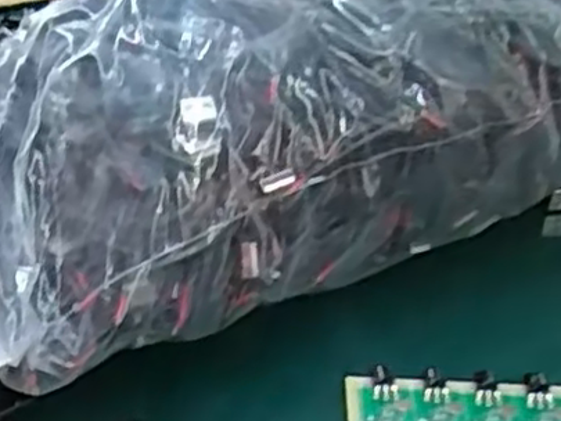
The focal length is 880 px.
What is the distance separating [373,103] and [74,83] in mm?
106

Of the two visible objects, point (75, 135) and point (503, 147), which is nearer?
point (75, 135)

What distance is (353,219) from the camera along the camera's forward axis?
13.18 inches

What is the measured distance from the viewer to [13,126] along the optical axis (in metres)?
0.305

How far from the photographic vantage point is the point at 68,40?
33.0cm

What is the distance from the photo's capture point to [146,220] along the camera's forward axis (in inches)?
11.12

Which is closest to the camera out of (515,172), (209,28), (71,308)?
(71,308)

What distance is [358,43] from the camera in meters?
0.325

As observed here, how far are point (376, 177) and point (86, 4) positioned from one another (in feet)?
0.434

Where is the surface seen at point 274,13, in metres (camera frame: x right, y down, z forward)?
(-0.003, -0.072, 0.325)

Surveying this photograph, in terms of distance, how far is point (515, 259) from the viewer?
40.2cm

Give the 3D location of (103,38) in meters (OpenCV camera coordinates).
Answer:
(-0.066, -0.064, 0.324)

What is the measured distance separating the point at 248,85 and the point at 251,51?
1.4 cm

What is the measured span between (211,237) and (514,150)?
0.130 meters

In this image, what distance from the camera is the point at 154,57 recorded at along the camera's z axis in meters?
0.314

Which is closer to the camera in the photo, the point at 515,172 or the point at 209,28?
the point at 209,28

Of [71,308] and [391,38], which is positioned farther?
[391,38]

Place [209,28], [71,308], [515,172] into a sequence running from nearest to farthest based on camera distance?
[71,308] → [209,28] → [515,172]

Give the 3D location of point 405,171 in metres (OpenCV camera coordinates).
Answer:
(0.045, -0.014, 0.329)

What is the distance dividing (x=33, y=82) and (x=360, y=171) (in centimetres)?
12.3

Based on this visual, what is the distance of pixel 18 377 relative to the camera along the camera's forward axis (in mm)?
274

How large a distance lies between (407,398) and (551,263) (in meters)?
0.202

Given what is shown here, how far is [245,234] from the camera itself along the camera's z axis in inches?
12.02
